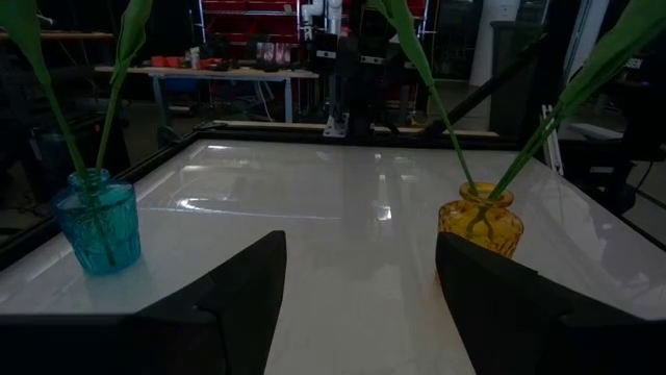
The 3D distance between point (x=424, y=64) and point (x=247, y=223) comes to 28 centimeters.
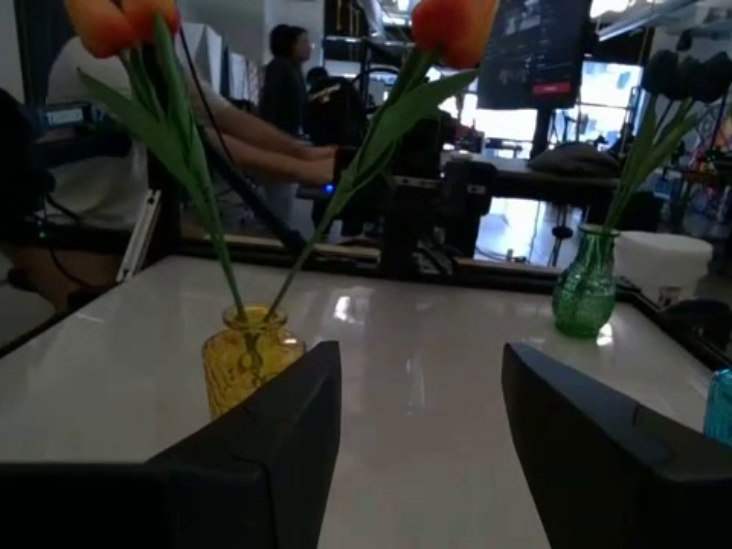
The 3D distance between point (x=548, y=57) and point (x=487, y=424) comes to 101 centimeters.
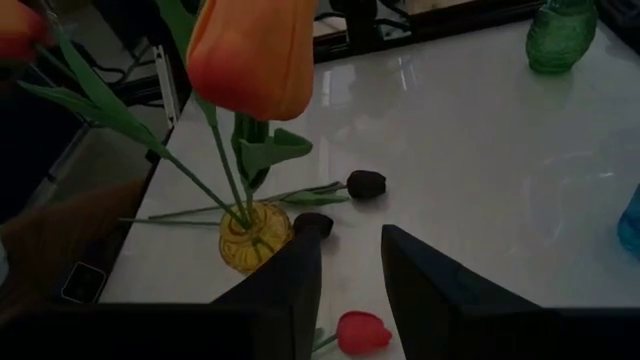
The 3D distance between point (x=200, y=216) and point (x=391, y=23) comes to 47 centimeters.
